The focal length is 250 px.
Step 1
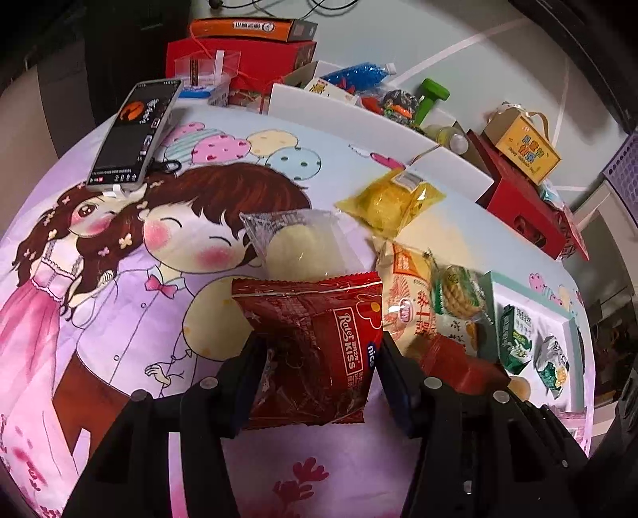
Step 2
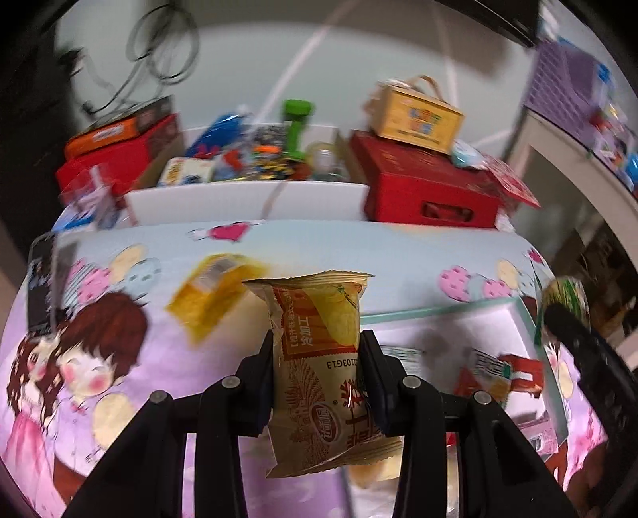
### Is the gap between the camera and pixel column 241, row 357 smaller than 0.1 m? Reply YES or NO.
NO

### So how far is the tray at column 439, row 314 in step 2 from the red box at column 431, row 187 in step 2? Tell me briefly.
Roughly 0.276 m in a straight line.

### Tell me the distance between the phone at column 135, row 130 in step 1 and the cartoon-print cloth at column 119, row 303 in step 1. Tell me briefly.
Approximately 0.190 m.

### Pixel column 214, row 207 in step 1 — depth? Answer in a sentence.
It's roughly 0.190 m from the lens.

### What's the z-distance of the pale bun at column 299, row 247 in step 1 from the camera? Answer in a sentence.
It's roughly 0.146 m from the lens.

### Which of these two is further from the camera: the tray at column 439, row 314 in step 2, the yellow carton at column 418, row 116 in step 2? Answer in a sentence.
The yellow carton sits farther back.

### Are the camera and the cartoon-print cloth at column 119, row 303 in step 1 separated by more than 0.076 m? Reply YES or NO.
YES

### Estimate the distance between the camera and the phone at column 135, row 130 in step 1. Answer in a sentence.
Its depth is about 0.176 m.

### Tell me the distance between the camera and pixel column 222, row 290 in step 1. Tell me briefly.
Estimated at 0.159 m.

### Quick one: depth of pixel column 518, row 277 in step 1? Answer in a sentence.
It's roughly 0.279 m from the lens.

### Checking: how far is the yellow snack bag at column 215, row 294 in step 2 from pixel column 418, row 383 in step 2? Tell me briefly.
approx 0.194 m

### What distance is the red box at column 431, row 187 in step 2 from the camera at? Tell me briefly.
Looks like 0.414 m.

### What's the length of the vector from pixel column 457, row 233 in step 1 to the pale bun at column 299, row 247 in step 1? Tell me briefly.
0.229 m or so.

